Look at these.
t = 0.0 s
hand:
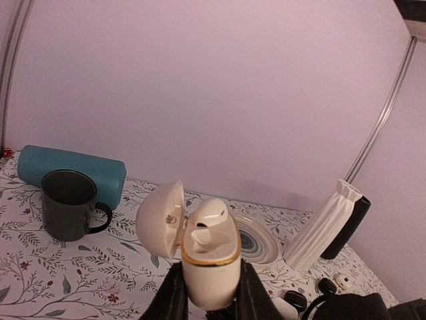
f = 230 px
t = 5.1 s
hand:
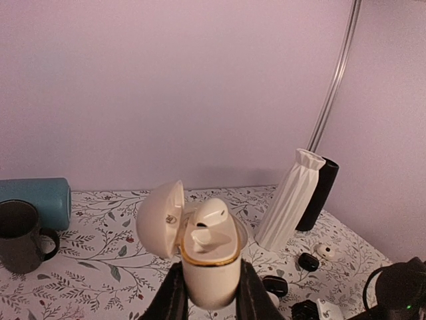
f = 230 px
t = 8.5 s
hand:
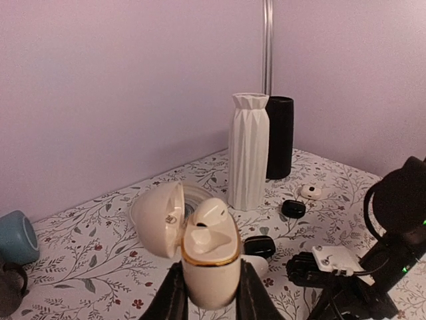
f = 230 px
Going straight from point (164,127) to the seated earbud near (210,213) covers 549 mm.
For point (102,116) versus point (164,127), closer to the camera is point (102,116).
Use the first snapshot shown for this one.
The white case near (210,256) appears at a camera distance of 71 mm.
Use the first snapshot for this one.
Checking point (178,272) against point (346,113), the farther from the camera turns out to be point (346,113).
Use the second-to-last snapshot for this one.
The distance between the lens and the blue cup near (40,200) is 300 mm.
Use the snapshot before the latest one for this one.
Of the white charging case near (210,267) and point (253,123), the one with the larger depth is point (253,123).
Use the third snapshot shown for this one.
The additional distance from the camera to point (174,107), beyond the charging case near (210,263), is 549 mm.
